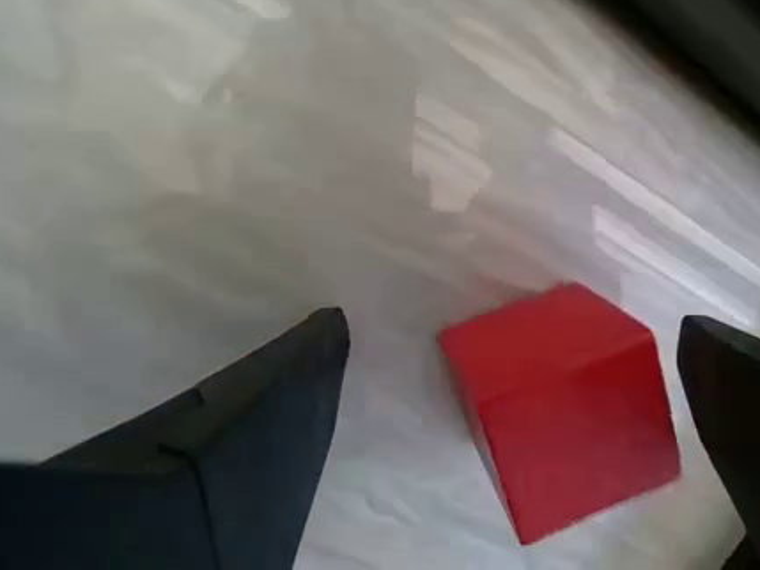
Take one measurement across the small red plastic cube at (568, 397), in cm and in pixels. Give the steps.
Actual size ≈ 3.9 cm
Endpoints: (529, 296), (611, 506)
Apparent size = sqrt((611 - 529)^2 + (506 - 296)^2) = 225 px
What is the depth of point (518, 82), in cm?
10.4
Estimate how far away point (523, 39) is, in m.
0.102
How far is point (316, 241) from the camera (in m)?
0.103
